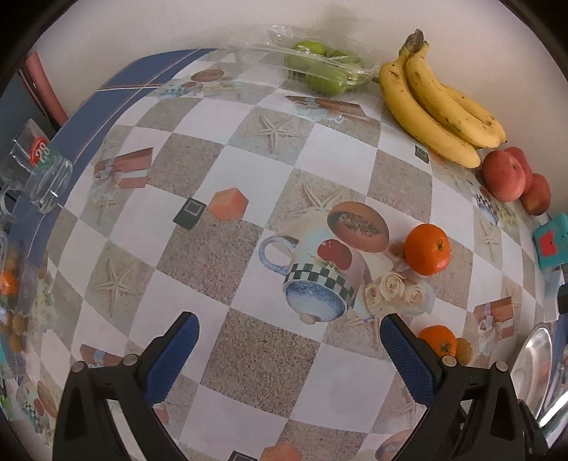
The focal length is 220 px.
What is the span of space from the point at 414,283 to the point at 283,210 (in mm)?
121

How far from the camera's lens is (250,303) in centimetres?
14.4

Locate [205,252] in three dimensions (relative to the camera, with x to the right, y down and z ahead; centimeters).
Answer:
(-6.0, 0.2, 15.2)

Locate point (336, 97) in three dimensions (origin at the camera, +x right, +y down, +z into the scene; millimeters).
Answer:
(61, -190, 219)

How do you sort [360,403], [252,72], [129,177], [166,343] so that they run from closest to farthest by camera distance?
[166,343] < [360,403] < [129,177] < [252,72]

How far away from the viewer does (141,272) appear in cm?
14.4

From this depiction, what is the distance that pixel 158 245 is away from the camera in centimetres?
15.1

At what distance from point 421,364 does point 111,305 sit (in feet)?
0.689

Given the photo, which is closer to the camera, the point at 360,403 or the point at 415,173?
the point at 360,403

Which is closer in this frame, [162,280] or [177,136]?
[162,280]

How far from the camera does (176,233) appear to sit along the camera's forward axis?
15.5 cm

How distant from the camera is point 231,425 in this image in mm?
115

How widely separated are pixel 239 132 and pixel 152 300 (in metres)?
0.166

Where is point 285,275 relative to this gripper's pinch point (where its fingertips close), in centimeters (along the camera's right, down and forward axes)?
(-0.1, -1.7, 2.1)

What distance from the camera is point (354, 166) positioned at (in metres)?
0.182

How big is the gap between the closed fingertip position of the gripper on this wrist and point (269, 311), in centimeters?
1.9

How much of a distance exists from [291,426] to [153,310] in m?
0.132

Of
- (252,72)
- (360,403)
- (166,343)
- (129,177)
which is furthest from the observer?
(252,72)

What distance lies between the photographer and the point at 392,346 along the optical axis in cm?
9.4

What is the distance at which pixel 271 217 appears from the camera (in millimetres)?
163

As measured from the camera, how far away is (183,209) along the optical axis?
16.1 cm

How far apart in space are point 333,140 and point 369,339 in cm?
17.8

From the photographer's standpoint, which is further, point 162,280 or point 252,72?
point 252,72

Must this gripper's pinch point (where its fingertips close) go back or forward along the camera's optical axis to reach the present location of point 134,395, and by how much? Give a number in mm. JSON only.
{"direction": "back", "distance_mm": 86}

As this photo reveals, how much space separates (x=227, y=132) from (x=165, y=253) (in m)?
0.126

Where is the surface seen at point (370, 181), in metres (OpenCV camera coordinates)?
(0.074, -0.061, 0.179)

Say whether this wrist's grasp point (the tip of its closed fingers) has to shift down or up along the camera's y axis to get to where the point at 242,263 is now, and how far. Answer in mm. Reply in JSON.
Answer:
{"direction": "up", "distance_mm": 25}
